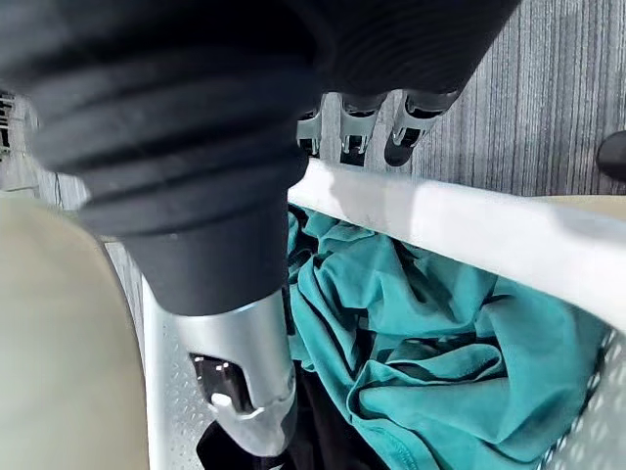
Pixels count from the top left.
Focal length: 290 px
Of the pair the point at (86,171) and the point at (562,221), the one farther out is the point at (562,221).
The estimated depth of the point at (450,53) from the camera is 3 in.
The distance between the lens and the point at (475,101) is 21 in.
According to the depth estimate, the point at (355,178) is 4 in from the camera.
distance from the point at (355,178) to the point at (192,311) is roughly 3 in
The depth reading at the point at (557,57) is 18 in.
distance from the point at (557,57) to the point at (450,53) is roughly 24 in
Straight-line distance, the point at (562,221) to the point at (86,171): 4 in.
